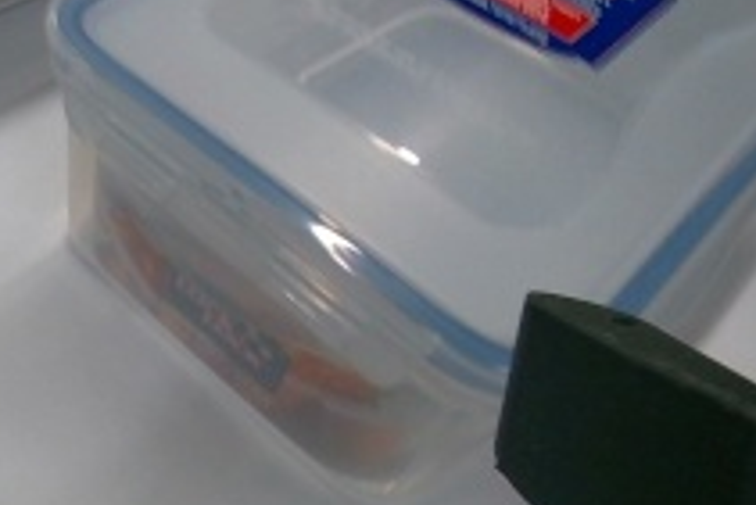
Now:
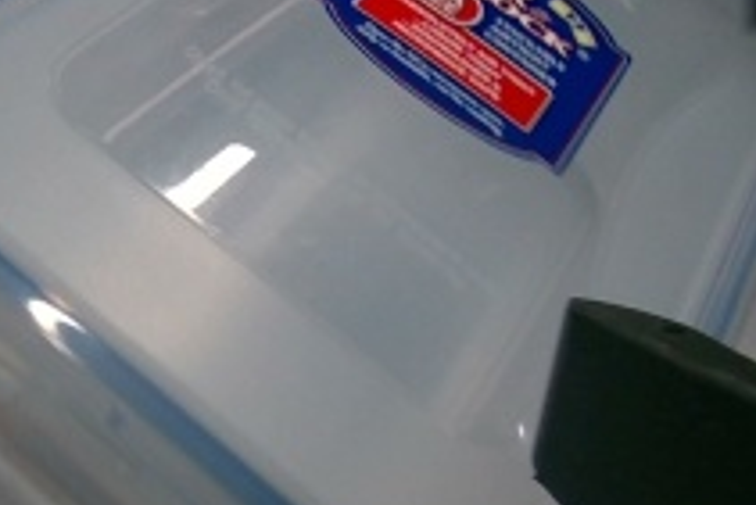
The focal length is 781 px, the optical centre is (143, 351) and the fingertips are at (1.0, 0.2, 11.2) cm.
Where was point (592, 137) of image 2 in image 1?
[632, 49]
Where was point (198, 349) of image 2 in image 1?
[295, 163]
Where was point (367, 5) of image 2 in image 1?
out of view
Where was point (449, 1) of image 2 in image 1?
out of view
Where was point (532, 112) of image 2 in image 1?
[576, 31]
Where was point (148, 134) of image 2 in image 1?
[266, 38]
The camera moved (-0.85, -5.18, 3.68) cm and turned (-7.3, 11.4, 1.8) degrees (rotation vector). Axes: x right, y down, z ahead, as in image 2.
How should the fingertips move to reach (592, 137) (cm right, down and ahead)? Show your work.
Match in image 1: (632, 49)
Lens distortion: small
With the camera's turn undone = (632, 49) rotated by (7.3, -11.4, -1.8) degrees = (448, -48)
Parallax in y = -48 - 137 = -185 px
Pixels from centre = -48 - 351 = -399 px
Depth = (focal length * move down - pixels from centre * move ahead) / parallax = (781 * (-5.18) - (-399) * 3.68) / (-185) = (-4045.58 - (-1468.32)) / (-185) = -2577.26 / (-185) = 13.9 cm
Right of the camera = (x - centre x) * depth / focal length = (592 - 143) * 13.9 / 781 = 8.0 cm
Down from the camera = (y - centre y) * depth / focal length = (137 - 351) * 13.9 / 781 = -3.8 cm
From the fingertips = (right, down, depth) - fingertips = (8.0, -3.8, 13.9) - (1.0, 0.2, 11.2) = (7.0, -4.0, 2.7) cm
Between the fingers? no
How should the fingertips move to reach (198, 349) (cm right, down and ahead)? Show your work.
Match in image 1: (295, 163)
Lens distortion: small
With the camera's turn undone = (295, 163) rotated by (7.3, -11.4, -1.8) degrees = (133, 56)
Parallax in y = 56 - 349 = -293 px
Pixels from centre = 56 - 351 = -295 px
Depth = (focal length * move down - pixels from centre * move ahead) / parallax = (781 * (-5.18) - (-295) * 3.68) / (-293) = (-4045.58 - (-1085.6)) / (-293) = -2959.98 / (-293) = 10.1 cm
Right of the camera = (x - centre x) * depth / focal length = (198 - 143) * 10.1 / 781 = 0.7 cm
Down from the camera = (y - centre y) * depth / focal length = (349 - 351) * 10.1 / 781 = 0.0 cm
From the fingertips = (right, down, depth) - fingertips = (0.7, 0.0, 10.1) - (1.0, 0.2, 11.2) = (-0.3, -0.2, -1.1) cm
Between the fingers? yes
